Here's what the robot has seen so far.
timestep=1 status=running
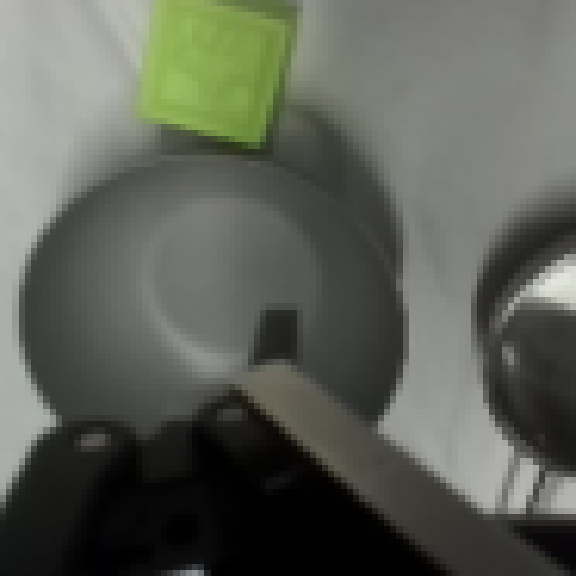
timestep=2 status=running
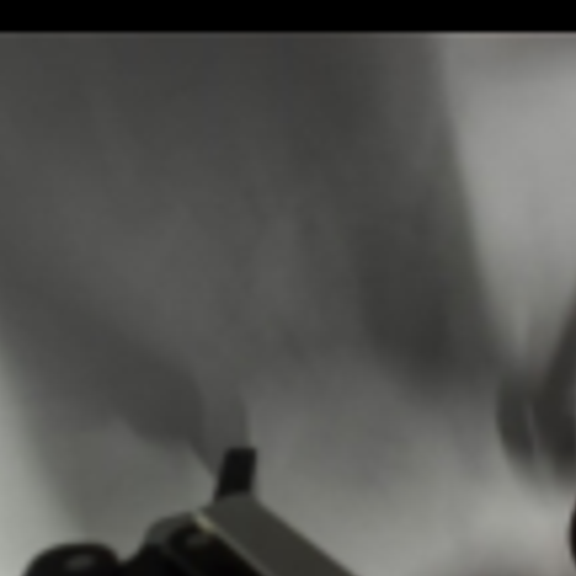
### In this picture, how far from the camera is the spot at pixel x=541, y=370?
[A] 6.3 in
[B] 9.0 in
A

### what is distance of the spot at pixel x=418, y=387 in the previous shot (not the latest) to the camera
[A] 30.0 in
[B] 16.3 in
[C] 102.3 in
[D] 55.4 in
B

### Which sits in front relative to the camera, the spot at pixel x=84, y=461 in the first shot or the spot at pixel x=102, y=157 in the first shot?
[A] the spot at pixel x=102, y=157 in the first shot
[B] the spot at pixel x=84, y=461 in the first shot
B

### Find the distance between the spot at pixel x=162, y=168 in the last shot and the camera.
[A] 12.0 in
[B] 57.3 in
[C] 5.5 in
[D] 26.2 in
C

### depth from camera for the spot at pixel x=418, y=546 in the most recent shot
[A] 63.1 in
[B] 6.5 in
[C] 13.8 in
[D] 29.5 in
B

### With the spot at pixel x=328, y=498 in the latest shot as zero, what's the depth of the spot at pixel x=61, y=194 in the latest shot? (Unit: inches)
-0.8 in

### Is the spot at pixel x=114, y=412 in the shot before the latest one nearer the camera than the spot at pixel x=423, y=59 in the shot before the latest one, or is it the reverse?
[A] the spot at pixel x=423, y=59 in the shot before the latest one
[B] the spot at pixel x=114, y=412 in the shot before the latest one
A

